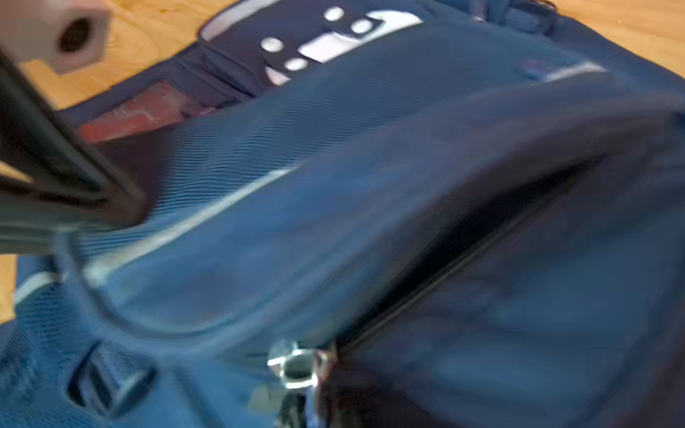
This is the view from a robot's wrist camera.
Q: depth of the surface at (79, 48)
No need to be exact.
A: 15 cm.
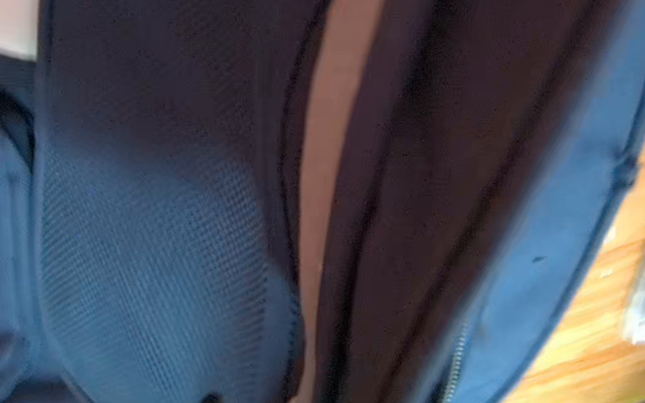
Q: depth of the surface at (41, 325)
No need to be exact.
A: 16 cm.
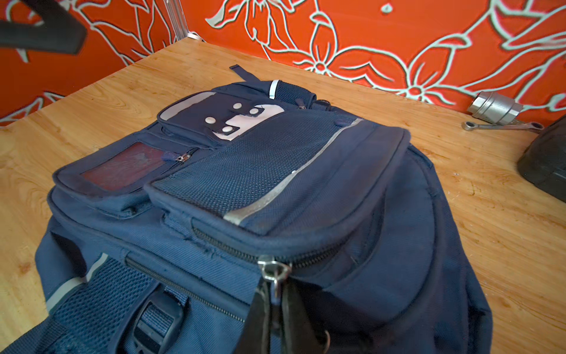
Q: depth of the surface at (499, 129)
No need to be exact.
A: 37 cm.
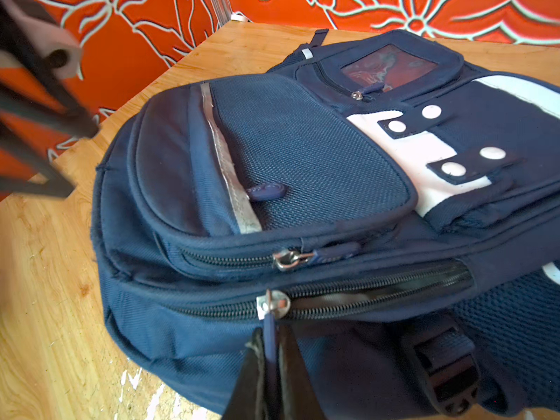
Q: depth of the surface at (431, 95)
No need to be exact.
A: 21 cm.
